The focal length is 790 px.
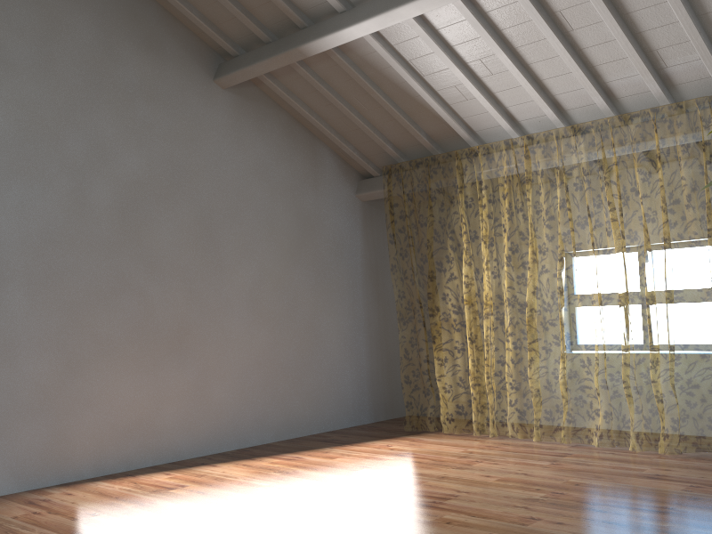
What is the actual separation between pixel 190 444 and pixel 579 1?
4487 mm

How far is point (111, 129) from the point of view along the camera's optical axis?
617cm

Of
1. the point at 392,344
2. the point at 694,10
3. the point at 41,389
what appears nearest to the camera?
the point at 694,10

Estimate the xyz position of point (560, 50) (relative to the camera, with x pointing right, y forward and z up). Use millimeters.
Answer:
(1475, 5793, 1567)

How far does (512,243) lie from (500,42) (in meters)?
10.5

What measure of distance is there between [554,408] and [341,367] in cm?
843

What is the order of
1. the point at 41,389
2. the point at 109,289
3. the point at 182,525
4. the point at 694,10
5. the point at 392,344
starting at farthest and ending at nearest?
1. the point at 392,344
2. the point at 109,289
3. the point at 41,389
4. the point at 694,10
5. the point at 182,525

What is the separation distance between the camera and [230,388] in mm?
6841

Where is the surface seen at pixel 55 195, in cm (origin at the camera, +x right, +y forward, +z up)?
(-223, 578, 53)

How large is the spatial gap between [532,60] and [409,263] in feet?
40.6

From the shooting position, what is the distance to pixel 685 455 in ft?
19.0

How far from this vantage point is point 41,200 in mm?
5698

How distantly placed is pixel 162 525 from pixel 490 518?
5.97 ft

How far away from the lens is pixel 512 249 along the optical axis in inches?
635

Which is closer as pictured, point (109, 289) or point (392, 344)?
point (109, 289)

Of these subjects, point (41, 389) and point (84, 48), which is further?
point (84, 48)

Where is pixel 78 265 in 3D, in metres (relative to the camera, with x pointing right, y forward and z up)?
(-2.09, 5.87, 0.01)

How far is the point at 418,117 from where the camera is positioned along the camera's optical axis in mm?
7127

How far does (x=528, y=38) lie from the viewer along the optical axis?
19.2 feet

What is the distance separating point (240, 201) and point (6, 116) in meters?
2.16

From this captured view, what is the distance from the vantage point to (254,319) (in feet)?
23.3

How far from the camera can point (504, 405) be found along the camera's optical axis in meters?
15.9
